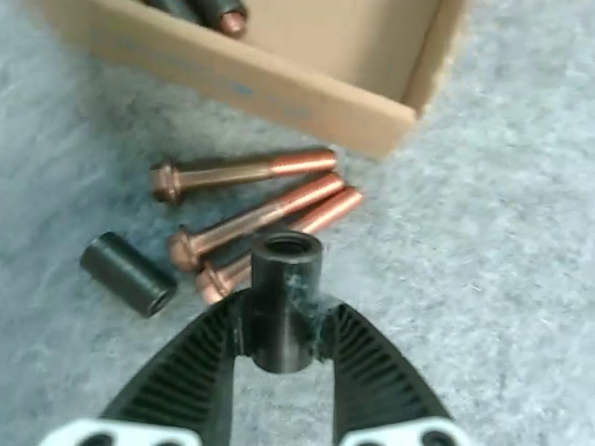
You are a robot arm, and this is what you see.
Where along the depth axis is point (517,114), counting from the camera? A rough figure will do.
Roughly 18 cm

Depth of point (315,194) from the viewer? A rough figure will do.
Roughly 17 cm

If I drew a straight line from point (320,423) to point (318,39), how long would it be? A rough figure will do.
Roughly 16 cm

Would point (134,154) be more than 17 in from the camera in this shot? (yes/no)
No

